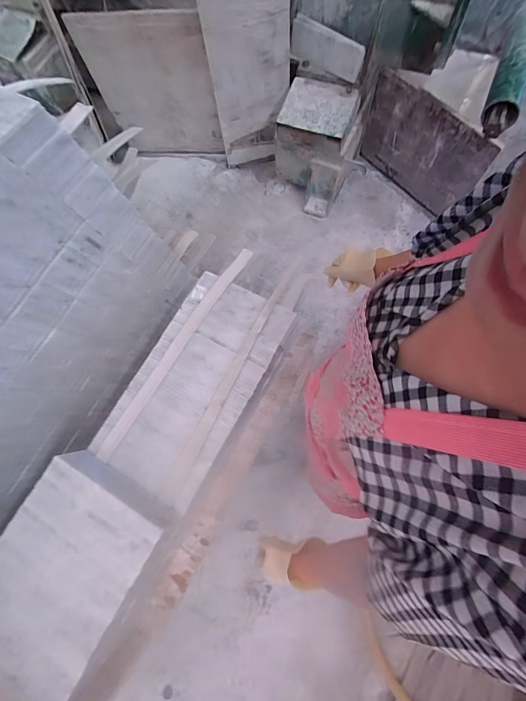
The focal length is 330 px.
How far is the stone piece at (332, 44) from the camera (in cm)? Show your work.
Endpoints: (291, 33), (361, 69)
Actual span ≈ 30.3 cm
Span in pixels = √((361 − 291)² + (69 − 33)²) = 79 px
Distance from the camera = focal length × actual span ÷ span in pixels = 330 × 30.3 ÷ 79 = 126.6 cm
